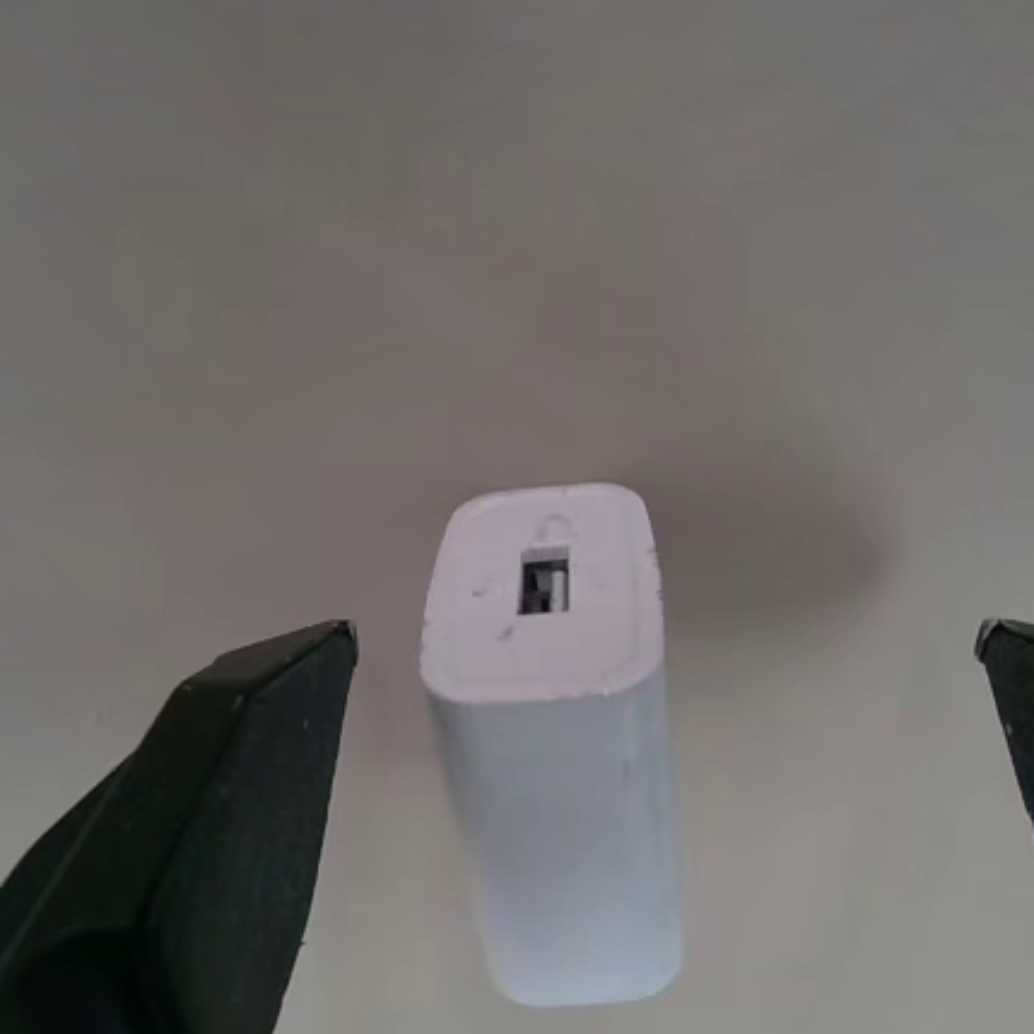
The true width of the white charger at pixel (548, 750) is 0.9in.
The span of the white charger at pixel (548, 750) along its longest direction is 2.5in.
